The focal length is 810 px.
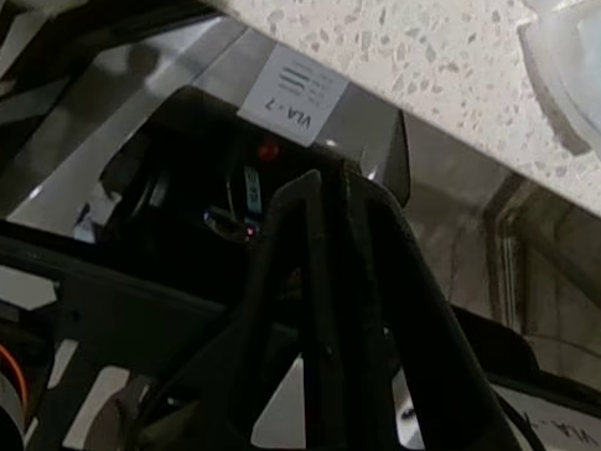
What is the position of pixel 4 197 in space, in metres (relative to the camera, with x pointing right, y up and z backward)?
(-0.347, 0.032, -0.922)

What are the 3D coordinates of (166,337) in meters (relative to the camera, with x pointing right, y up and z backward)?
(-0.065, -0.053, -0.379)

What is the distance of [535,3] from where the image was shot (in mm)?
261

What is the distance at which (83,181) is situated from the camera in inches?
36.89

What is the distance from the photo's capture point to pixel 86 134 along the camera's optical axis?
35.71 inches

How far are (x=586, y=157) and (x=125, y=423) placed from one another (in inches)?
9.81

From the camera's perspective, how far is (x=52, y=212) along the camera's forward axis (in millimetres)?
939

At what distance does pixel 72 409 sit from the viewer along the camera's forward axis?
382mm

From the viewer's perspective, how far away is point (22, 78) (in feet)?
3.363

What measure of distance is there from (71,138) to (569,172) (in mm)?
712

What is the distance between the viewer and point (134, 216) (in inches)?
39.91

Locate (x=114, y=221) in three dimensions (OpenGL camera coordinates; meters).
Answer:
(-0.237, 0.005, -1.003)

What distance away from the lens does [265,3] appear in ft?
0.793

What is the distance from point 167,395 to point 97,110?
0.585m

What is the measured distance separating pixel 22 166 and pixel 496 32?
764 mm

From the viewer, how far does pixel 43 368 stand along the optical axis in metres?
0.356

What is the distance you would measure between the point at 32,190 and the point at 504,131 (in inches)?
28.81
